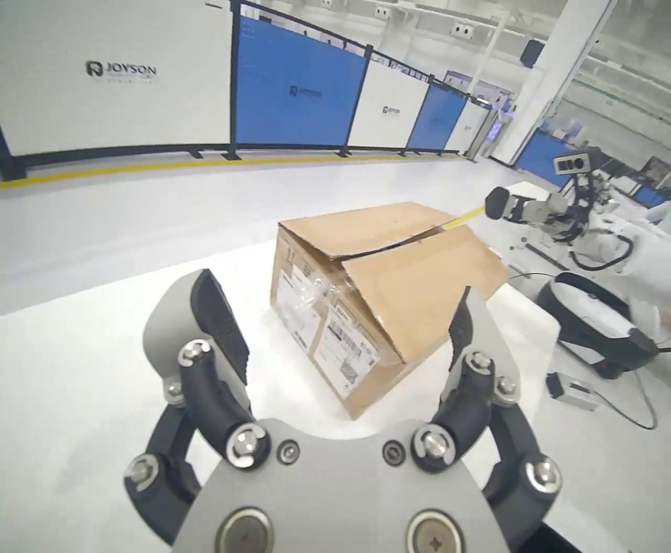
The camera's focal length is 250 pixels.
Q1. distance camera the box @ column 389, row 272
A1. 11.2 in.

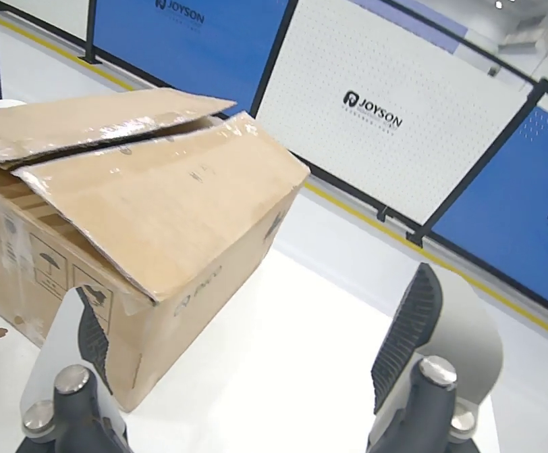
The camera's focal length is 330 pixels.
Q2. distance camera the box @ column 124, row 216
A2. 8.4 in.

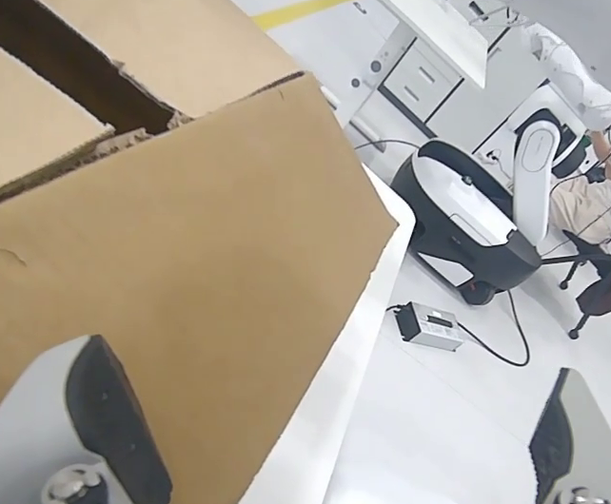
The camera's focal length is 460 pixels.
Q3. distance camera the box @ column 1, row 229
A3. 5.1 in.

